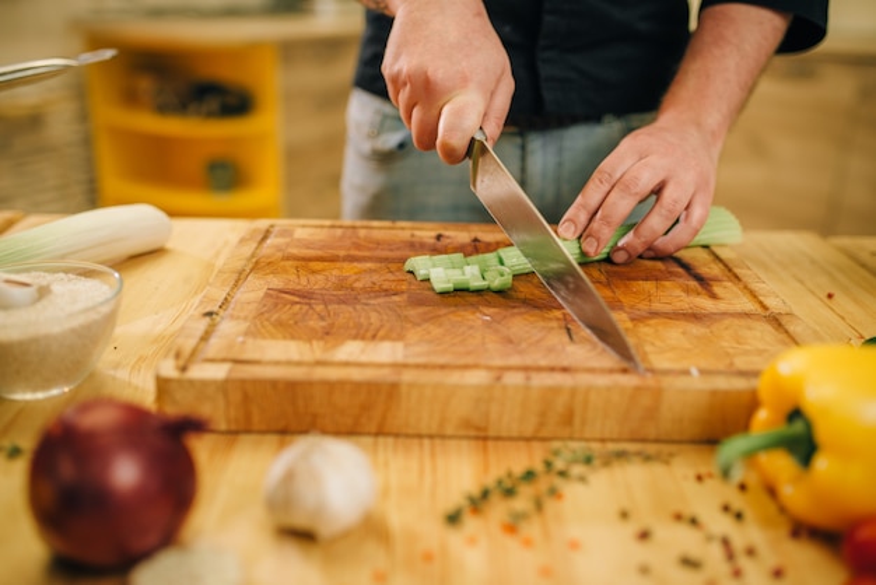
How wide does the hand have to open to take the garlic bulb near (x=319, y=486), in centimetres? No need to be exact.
5 cm
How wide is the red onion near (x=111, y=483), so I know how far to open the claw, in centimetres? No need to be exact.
7 cm
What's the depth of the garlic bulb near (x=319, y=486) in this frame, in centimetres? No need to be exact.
57 cm
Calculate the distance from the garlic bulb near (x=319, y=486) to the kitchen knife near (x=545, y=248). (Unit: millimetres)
241 mm
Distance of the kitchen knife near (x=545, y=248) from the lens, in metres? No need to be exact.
0.74 m
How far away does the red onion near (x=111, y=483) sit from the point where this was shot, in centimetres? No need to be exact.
54 cm
